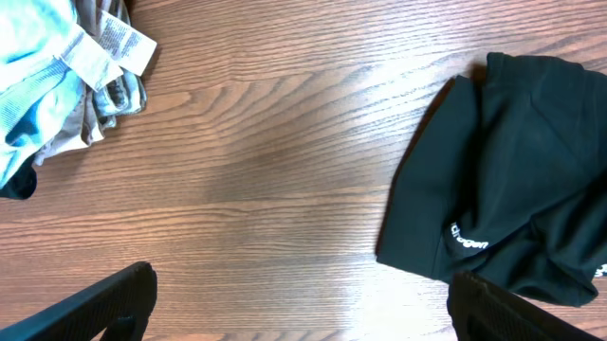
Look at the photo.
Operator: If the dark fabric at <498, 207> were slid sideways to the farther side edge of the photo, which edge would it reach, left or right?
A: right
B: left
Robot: B
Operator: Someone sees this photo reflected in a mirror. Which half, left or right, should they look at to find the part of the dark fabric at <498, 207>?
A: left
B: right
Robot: A
